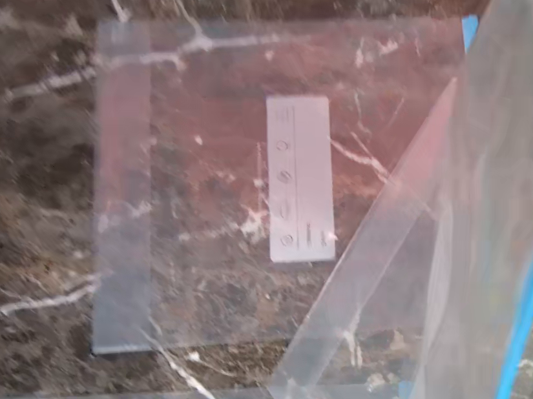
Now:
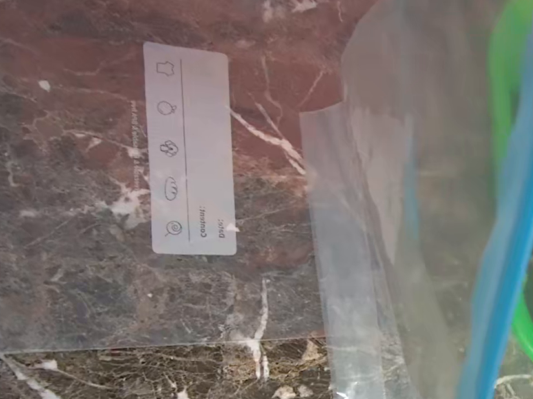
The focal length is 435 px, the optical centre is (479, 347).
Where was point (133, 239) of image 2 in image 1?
[256, 251]
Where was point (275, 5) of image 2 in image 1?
[365, 52]
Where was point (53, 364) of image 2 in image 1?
[196, 356]
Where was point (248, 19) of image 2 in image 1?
[344, 67]
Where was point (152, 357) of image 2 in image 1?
[268, 348]
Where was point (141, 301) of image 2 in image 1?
[261, 302]
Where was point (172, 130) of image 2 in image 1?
[286, 162]
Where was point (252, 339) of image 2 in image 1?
[348, 331]
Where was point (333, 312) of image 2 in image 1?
[416, 305]
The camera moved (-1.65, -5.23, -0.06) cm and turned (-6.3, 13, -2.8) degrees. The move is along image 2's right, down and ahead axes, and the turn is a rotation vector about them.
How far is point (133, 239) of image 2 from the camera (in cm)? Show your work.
Match in image 1: (256, 251)
Lens distortion: small, but non-square pixels can throw off triangulation
Depth ~ 30.4 cm
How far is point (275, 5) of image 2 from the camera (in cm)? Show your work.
Match in image 1: (365, 52)
Lens distortion: small, but non-square pixels can throw off triangulation
Depth ~ 33.5 cm
